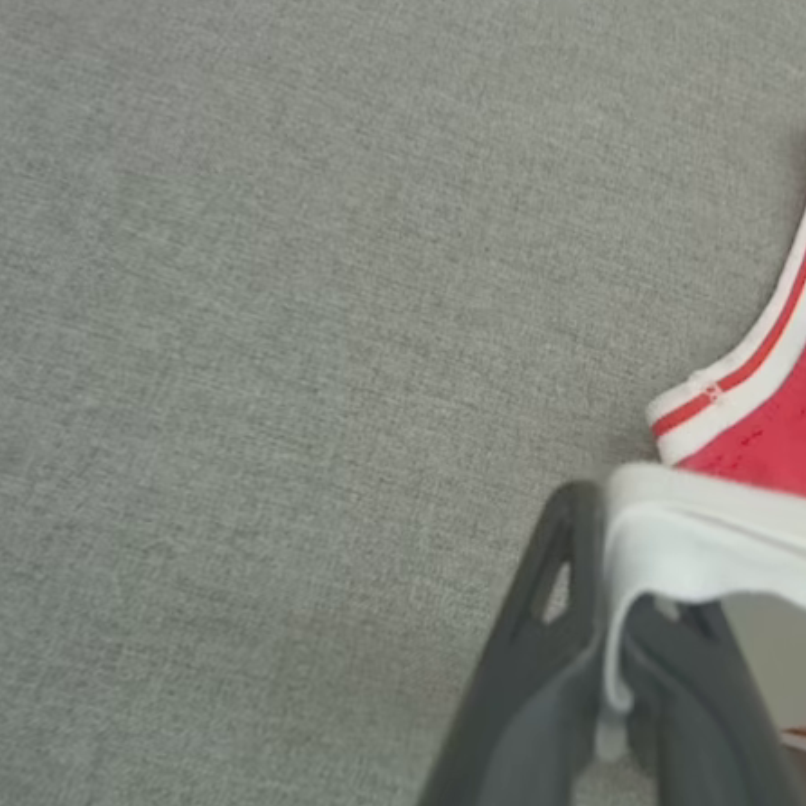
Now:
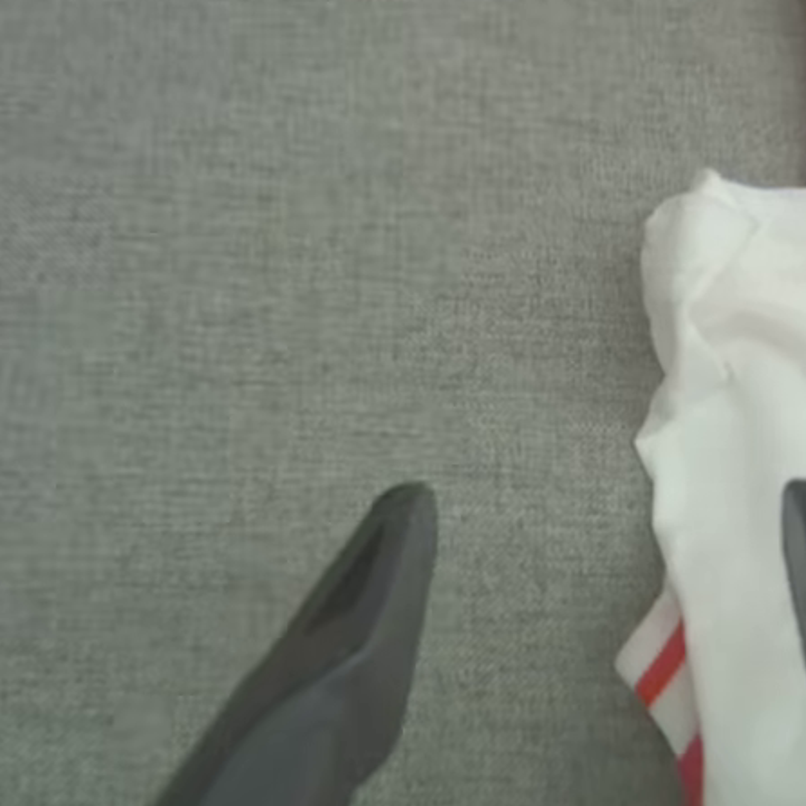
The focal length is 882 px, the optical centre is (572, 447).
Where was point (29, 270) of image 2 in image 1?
[326, 149]
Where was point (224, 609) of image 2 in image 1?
[399, 354]
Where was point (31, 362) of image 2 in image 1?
[316, 194]
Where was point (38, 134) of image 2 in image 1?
[346, 85]
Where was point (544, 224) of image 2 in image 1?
[630, 217]
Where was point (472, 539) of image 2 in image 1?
[554, 364]
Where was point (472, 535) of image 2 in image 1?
[554, 362]
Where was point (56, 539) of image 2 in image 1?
[308, 287]
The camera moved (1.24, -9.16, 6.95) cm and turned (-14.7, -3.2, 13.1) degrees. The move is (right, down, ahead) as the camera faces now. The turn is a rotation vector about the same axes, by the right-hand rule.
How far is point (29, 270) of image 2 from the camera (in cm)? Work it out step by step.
In image 1: (326, 149)
Lens distortion: small
Without the rotation = (326, 149) rotated by (14.7, 3.2, -13.1) degrees = (257, -54)
Disparity in y = -54 - 270 = -324 px
Pixels from centre = -54 - 447 = -501 px
Depth = (focal length * move down - pixels from centre * move ahead) / disparity = (882 * (-9.16) - (-501) * 6.95) / (-324) = (-8079.12 - (-3481.95)) / (-324) = -4597.17 / (-324) = 14.2 cm
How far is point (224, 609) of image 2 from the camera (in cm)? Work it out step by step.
In image 1: (399, 354)
Lens distortion: small
Without the rotation = (399, 354) rotated by (14.7, 3.2, -13.1) degrees = (397, 157)
Disparity in y = 157 - 609 = -452 px
Pixels from centre = 157 - 447 = -290 px
Depth = (focal length * move down - pixels from centre * move ahead) / disparity = (882 * (-9.16) - (-290) * 6.95) / (-452) = (-8079.12 - (-2015.5)) / (-452) = -6063.62 / (-452) = 13.4 cm
